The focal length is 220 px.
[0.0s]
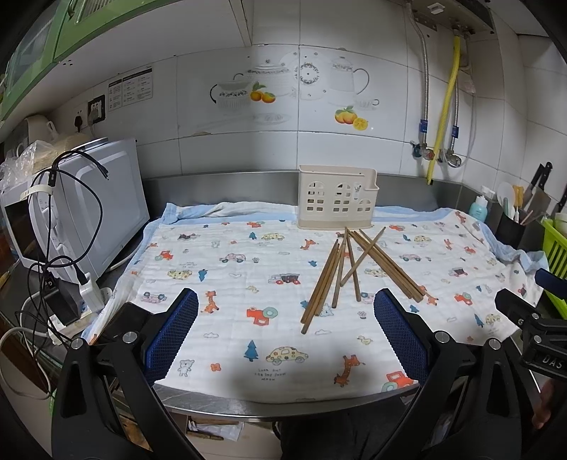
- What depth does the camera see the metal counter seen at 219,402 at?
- 17.8 centimetres
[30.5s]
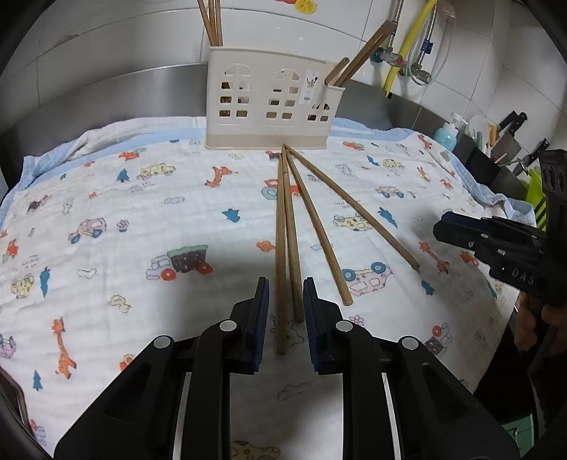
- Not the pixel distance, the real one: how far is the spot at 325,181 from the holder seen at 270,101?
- 12.8 centimetres
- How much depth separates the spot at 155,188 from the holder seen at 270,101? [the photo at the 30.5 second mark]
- 4.2 centimetres
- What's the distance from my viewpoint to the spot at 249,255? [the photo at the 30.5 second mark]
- 17.3 centimetres
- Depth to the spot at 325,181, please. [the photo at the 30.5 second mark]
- 26.2 centimetres
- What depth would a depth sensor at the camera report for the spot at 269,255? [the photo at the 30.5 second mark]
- 17.7 centimetres
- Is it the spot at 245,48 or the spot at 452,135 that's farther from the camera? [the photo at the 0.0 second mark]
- the spot at 452,135
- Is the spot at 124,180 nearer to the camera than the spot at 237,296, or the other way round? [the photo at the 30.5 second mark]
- the spot at 237,296
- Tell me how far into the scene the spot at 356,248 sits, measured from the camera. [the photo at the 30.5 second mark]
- 20.0 centimetres
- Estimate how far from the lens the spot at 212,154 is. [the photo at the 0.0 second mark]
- 55.2 centimetres
